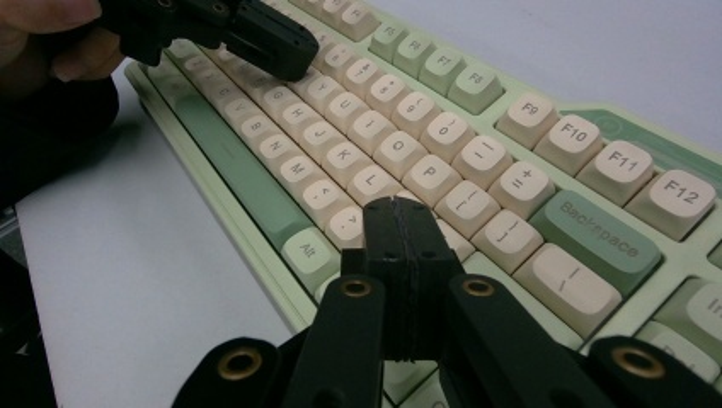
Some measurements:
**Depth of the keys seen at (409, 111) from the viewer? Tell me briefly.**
162 millimeters or so.

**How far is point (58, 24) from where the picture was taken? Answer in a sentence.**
It's roughly 145 millimeters from the lens.

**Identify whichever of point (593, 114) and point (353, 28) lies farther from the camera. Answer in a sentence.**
That's point (353, 28).

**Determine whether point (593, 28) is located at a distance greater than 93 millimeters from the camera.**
Yes

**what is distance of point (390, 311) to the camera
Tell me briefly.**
Close to 74 millimeters.

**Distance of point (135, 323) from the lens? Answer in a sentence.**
Point (135, 323) sits about 165 millimeters away.

